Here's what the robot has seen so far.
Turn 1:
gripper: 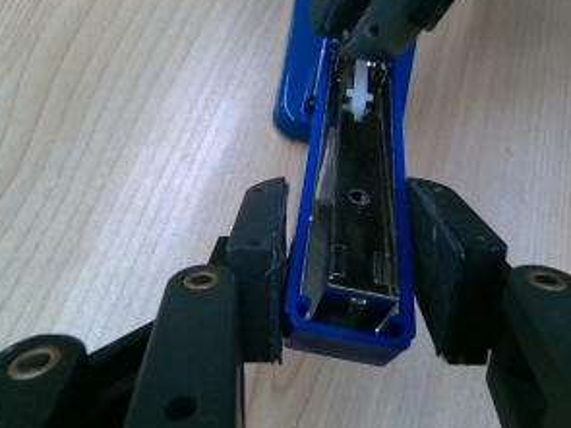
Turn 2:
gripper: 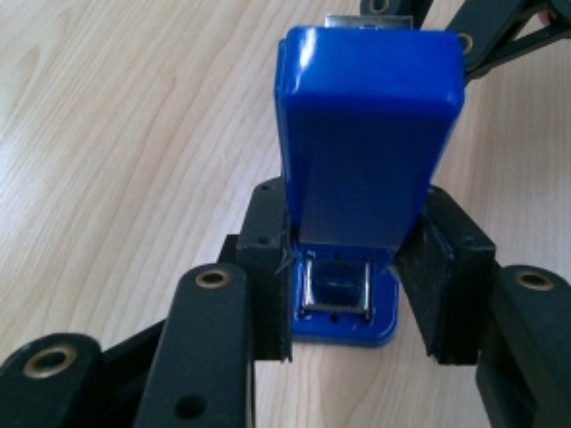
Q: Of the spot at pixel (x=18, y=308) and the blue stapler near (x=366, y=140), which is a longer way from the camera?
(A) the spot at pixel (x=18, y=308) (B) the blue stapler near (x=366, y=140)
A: A
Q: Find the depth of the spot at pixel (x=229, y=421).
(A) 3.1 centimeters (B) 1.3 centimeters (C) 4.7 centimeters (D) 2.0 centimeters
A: C
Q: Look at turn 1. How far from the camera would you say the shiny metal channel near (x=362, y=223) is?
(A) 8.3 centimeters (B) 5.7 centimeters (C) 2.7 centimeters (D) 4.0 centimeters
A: A
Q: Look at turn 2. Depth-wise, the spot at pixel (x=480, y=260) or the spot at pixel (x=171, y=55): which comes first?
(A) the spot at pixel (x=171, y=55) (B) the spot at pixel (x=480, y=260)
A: B
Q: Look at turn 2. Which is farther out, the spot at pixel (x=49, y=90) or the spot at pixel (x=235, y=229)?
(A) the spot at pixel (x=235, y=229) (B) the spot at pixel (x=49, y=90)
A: B
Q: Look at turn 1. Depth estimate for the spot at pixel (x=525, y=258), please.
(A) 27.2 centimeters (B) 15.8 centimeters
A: B
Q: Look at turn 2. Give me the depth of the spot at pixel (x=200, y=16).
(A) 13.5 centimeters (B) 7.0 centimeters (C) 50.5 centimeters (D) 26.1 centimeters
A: D
